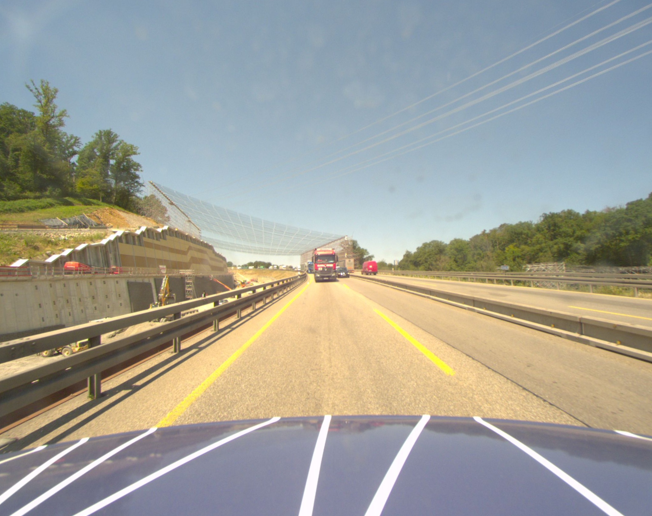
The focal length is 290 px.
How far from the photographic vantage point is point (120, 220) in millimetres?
80031

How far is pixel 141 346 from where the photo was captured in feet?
13.4

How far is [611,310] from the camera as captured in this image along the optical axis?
9379 millimetres

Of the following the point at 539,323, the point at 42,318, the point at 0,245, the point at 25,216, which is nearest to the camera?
the point at 539,323

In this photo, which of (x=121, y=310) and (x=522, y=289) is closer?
(x=522, y=289)

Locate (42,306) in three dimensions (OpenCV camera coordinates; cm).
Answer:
(-3383, 587, 3492)

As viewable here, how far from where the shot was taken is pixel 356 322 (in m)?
8.78

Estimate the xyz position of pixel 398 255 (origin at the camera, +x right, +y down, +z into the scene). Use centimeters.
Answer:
(1318, -26, 5185)

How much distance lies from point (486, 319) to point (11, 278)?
44.5m

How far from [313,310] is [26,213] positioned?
82.0 metres

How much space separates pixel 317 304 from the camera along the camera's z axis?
13576 millimetres

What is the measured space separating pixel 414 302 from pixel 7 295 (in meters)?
41.9

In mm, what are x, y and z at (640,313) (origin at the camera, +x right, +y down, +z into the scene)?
(9637, 1707, 8708)

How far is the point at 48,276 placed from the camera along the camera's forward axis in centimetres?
3614

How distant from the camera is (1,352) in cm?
2888

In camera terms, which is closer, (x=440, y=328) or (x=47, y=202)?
(x=440, y=328)

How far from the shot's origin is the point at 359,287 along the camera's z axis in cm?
2379

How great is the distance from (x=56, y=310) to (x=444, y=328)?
47.8m

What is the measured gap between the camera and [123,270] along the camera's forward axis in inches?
2265

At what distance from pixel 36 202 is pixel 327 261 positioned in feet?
253

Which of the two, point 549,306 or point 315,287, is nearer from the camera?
point 549,306

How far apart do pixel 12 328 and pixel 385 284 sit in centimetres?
3902

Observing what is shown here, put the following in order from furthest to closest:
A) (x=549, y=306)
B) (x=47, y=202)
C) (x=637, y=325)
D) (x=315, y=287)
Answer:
(x=47, y=202) > (x=315, y=287) > (x=549, y=306) > (x=637, y=325)
